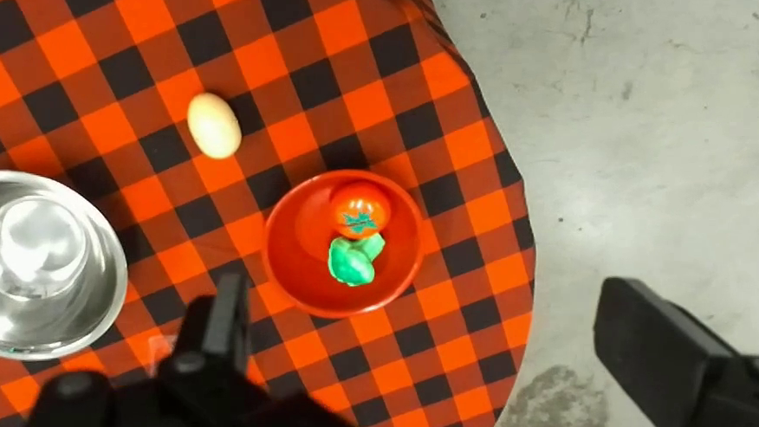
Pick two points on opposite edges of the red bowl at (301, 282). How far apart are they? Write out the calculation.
Physical size ≈ 14.9 cm
Opposite edges: (298, 186), (395, 298)
Size in the image = √((395 − 298)² + (298 − 186)²) = 148 px
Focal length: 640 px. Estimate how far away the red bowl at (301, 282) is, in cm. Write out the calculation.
Distance from the camera = focal length × physical size / size in the image = 640 × 14.9 / 148 = 64.4 cm
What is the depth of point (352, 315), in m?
0.650
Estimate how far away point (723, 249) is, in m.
1.551
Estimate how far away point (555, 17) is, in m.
1.306
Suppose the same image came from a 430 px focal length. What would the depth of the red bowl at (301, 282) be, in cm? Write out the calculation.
Distance from the camera = focal length × physical size / size in the image = 430 × 14.9 / 148 = 43.3 cm
